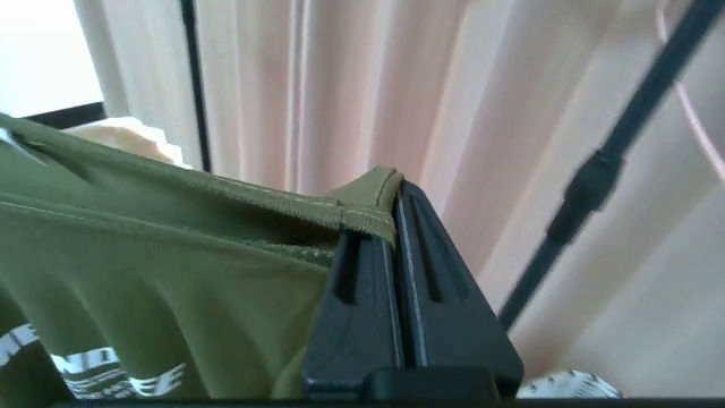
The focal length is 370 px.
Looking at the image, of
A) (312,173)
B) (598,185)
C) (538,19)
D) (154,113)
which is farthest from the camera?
(154,113)

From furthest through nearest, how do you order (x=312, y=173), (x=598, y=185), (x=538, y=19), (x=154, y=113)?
(x=154, y=113), (x=312, y=173), (x=538, y=19), (x=598, y=185)

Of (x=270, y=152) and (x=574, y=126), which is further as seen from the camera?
(x=270, y=152)

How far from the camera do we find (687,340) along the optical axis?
1.773ft

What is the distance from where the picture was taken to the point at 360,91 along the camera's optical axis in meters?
0.67

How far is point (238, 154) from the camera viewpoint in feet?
3.35

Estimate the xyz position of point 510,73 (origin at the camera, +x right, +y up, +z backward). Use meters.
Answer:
(0.203, 0.178, -0.493)

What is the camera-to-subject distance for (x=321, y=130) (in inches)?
28.59

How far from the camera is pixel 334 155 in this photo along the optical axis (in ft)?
2.49

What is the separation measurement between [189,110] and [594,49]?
0.96m

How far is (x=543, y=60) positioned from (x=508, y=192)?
0.21m

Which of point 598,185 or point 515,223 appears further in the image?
point 515,223

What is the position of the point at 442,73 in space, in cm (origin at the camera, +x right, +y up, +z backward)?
(12.2, 19.4, -54.1)

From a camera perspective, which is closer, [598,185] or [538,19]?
[598,185]

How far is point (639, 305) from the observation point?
556 mm

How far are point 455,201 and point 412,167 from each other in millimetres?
100

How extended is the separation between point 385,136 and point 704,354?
0.59 metres

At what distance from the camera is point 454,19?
486 mm

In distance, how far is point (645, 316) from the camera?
1.836ft

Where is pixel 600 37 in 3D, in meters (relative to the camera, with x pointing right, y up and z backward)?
(0.272, 0.189, -0.410)

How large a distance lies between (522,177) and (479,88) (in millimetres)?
150

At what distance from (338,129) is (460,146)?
0.24 metres

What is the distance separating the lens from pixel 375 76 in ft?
2.04
